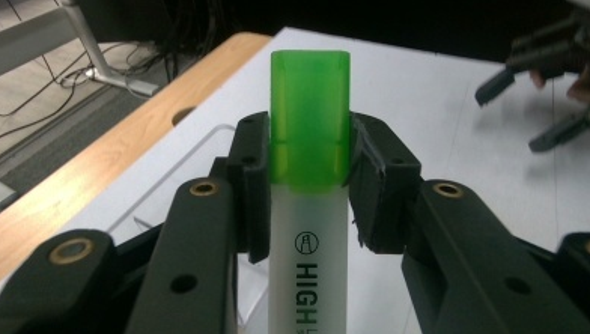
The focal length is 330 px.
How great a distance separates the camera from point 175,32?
1.801 meters

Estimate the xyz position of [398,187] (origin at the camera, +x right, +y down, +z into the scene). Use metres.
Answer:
(0.025, 0.005, 0.079)

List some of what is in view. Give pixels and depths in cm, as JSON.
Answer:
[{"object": "green-capped highlighter", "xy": [309, 142], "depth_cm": 9.3}]

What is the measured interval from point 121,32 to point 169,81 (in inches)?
16.03

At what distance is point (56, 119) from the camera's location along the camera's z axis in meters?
1.603

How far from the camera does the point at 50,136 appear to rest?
150.4cm

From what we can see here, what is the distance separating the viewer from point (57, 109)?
5.475 ft

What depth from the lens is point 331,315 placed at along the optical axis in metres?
0.099

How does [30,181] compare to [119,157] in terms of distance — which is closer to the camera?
[119,157]

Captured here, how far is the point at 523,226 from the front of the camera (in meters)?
0.279

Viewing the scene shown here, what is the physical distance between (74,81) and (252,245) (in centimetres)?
225.7

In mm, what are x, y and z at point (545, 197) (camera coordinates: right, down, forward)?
(228, 28, 301)

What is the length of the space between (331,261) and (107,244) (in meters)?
0.060

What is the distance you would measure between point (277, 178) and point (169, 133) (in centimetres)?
33.3

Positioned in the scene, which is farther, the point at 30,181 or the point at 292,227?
the point at 30,181

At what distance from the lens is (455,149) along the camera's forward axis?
349 millimetres

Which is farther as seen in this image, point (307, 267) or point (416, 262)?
point (307, 267)

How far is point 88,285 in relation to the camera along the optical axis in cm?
5.1
